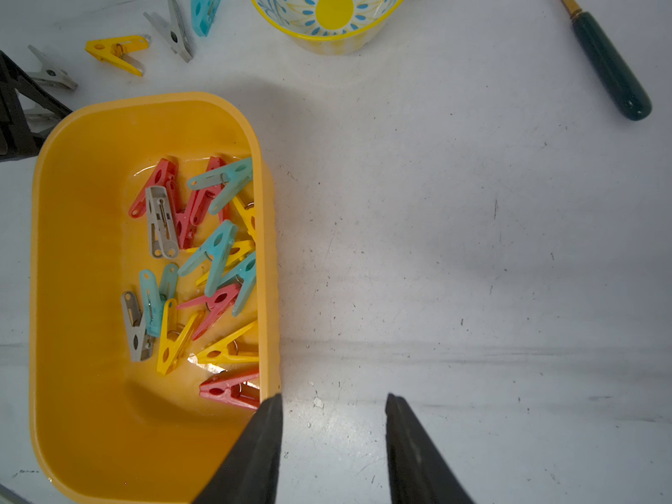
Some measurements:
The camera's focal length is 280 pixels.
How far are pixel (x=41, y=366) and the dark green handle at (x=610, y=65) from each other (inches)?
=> 18in
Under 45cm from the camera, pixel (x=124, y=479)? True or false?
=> true
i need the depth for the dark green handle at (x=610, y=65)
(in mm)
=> 208mm
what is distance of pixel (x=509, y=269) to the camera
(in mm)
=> 218mm
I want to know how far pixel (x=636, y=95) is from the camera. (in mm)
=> 203mm
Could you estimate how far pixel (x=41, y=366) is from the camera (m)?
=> 0.19m
